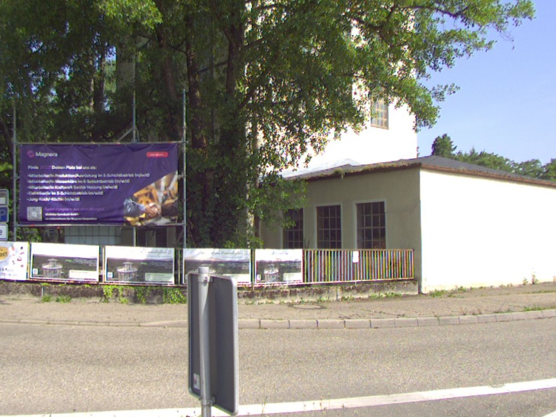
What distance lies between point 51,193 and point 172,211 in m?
2.62

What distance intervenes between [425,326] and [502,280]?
936cm

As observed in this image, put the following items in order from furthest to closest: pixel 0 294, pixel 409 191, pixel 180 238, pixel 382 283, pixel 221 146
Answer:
pixel 409 191
pixel 382 283
pixel 221 146
pixel 180 238
pixel 0 294

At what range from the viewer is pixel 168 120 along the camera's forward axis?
12968 mm

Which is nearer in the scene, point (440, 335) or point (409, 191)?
point (440, 335)

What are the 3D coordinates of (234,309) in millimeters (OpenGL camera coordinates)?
(-818, -1815, -10134)

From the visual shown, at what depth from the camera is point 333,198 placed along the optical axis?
1748cm

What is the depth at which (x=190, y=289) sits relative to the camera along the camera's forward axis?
1085 centimetres

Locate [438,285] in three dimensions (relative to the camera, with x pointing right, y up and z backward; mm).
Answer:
(4296, -2036, -15598)

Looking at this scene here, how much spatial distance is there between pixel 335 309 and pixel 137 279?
3986 mm

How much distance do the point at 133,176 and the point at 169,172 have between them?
30.0 inches

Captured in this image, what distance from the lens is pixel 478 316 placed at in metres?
11.0

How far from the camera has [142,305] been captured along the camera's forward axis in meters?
10.3

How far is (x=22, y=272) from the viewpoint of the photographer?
1056 cm

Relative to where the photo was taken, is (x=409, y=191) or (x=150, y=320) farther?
(x=409, y=191)

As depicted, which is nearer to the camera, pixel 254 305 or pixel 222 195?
pixel 254 305

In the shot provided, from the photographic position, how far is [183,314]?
30.6 ft

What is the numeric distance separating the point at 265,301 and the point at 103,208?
3914 millimetres

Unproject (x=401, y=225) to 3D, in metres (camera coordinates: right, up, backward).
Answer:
(3.35, -0.47, -15.75)

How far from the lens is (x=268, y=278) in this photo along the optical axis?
38.1 ft

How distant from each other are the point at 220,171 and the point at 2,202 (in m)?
4.99

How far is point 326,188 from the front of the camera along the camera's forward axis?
17730 millimetres

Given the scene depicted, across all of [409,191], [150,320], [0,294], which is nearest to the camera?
[150,320]
